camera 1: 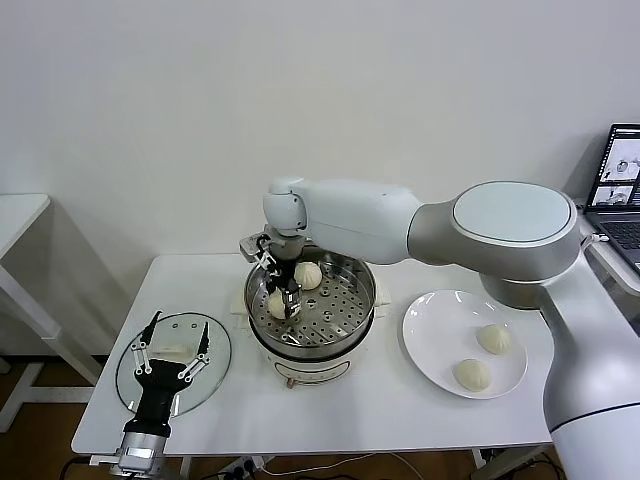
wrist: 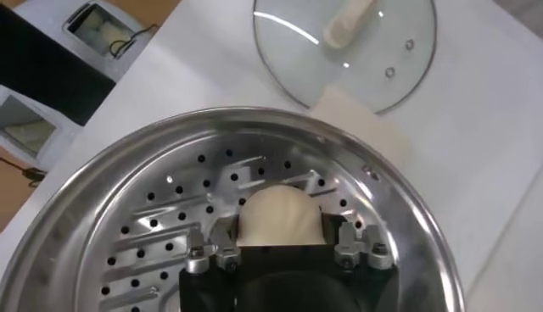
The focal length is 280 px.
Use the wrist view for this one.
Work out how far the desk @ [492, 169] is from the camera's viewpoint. 431 mm
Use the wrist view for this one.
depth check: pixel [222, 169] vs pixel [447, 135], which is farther pixel [447, 135]
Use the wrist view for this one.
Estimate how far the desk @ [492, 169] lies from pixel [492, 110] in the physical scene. 93 mm
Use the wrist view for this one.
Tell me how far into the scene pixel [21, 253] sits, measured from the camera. 206 mm
